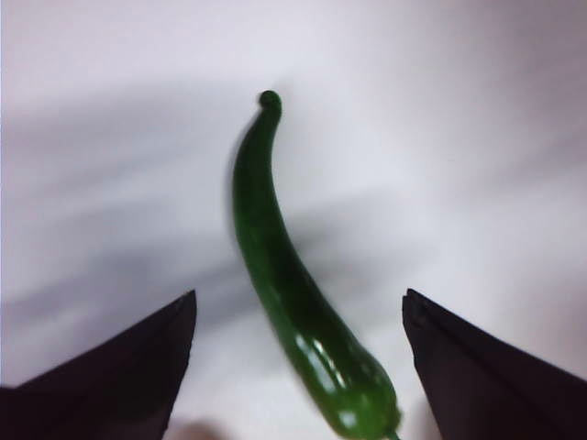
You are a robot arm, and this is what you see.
How much farther forward along the gripper's axis is the cucumber near 276,248 than the fingertips?
About 4.9 cm
left or right for the cucumber near 276,248
Left
